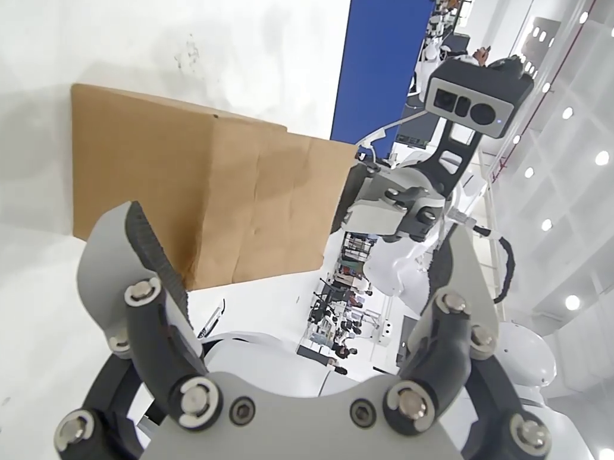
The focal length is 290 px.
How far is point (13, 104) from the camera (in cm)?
10.8
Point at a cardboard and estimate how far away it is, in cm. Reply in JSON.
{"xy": [237, 197], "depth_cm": 12.8}
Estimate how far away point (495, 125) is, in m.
0.197
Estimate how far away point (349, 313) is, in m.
6.403
